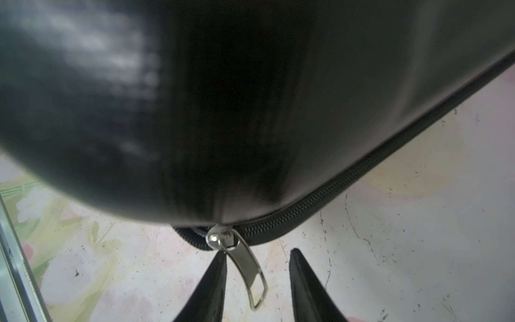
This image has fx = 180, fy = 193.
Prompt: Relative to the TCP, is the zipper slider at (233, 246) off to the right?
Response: no

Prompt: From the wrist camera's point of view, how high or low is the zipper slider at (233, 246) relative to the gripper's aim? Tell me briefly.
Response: Around 0.006 metres up, I think.

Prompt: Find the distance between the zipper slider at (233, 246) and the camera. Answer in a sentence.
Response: It's 0.096 metres away.

